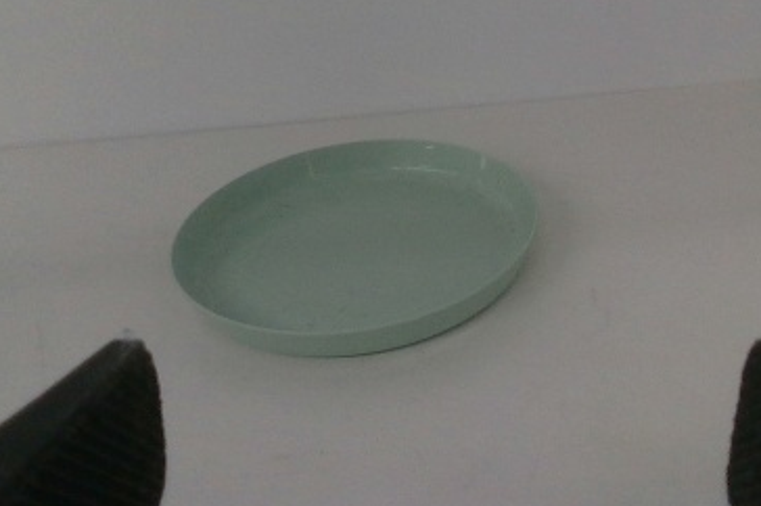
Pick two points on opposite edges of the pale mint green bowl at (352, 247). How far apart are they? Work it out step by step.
Physical size ≈ 17.9 cm
Opposite edges: (176, 274), (534, 223)
Size in pixels = √((534 − 176)² + (274 − 223)²) = 362 px
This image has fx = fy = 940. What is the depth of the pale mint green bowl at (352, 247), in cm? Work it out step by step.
Depth = focal length × physical size ÷ size in pixels = 940 × 17.9 ÷ 362 = 46.5 cm
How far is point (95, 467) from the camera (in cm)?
9.7
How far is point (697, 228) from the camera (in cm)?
47.2
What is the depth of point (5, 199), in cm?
59.2
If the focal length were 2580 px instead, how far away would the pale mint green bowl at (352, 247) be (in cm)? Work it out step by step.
Depth = focal length × physical size ÷ size in pixels = 2580 × 17.9 ÷ 362 = 127.6 cm
